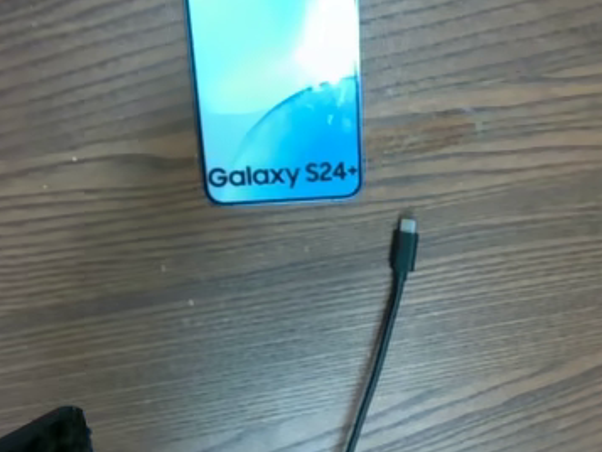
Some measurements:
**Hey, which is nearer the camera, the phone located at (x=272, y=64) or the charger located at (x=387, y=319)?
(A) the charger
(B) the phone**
(B)

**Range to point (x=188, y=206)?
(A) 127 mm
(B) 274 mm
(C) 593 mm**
(B)

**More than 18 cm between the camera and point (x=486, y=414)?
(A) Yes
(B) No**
(A)

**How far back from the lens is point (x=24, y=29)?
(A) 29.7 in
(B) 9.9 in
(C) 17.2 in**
(B)

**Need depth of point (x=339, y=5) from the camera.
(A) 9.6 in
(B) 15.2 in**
(A)

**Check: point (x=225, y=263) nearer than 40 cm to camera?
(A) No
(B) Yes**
(B)

